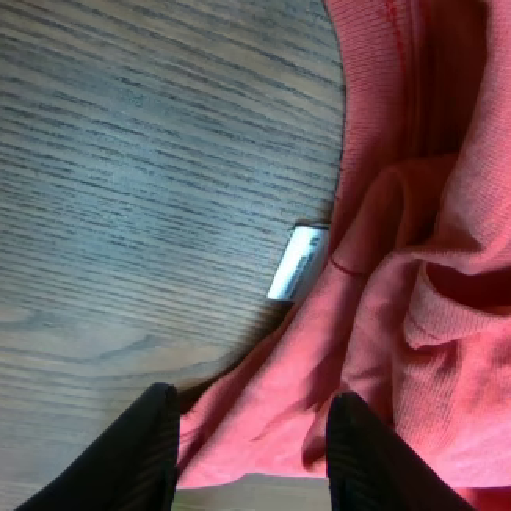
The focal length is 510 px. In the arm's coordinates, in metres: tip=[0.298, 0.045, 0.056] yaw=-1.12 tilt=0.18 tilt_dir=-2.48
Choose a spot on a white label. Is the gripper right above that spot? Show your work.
White label: pixel (303, 260)
Spot straight below the gripper: (246, 210)
Gap right in the image ≈ 0.017 m
Gap up in the image ≈ -0.019 m
Image right, in the arm's axes = (cos(yaw), sin(yaw)) = (cos(-1.12), sin(-1.12)) = (0.436, -0.900)
Image up, in the arm's axes = (-sin(yaw), cos(yaw)) = (0.900, 0.436)
Move = gap right * image right + gap up * image up = 0.017 * (0.436, -0.900) + (-0.019) * (0.900, 0.436) = (-0.010, -0.024) m
Target = tip + move = (0.298, 0.045) + (-0.010, -0.024) = (0.288, 0.021) m
Length of the move = sqrt((-0.010)^2 + (-0.024)^2) = 0.026 m
Lined up (within 0.02 m)? 0.026 >= 0.02, so no
